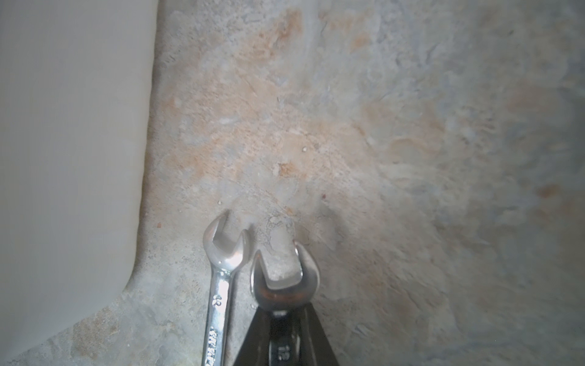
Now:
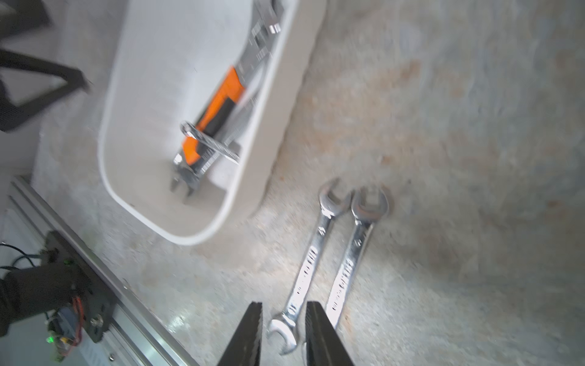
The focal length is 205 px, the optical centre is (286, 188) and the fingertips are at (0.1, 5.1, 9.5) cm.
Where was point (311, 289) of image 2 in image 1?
out of view
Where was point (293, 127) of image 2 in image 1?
[159, 147]
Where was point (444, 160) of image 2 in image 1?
[366, 152]
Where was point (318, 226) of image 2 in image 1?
[213, 293]
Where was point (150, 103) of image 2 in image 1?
out of view
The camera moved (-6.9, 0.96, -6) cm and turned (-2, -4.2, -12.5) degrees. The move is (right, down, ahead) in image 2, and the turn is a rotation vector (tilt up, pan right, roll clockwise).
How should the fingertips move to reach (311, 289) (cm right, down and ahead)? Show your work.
In image 1: out of view, so can't triangulate
Depth ~ 18.2 cm
Right of the camera ~ 2.2 cm
Down from the camera ~ 8.3 cm
Offset = (right, down, depth) - fingertips = (2.2, 8.3, 18.2) - (0.1, 5.1, 9.5) = (2.1, 3.2, 8.7) cm
If I closed now, would that point be between the fingertips? no
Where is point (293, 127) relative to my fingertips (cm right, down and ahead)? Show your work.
In image 1: (159, 147)
Lens distortion: small
Without the rotation = (159, 147) rotated by (2, 4.2, 12.5) degrees = (190, 117)
Disparity in x = 190 - 293 = -103 px
Pixels from centre = 190 - 286 = -96 px
Depth = (focal length * move right - pixels from centre * move ahead) / disparity = (205 * (-6.9) - (-96) * (-6)) / (-103) = (-1414.5 - 576) / (-103) = -1990.5 / (-103) = 19.3 cm
Right of the camera ~ 0.7 cm
Down from the camera ~ -5.3 cm
Offset = (right, down, depth) - fingertips = (0.7, -5.3, 19.3) - (0.1, 5.1, 9.5) = (0.6, -10.4, 9.8) cm
If I closed now, would that point be between the fingertips? no
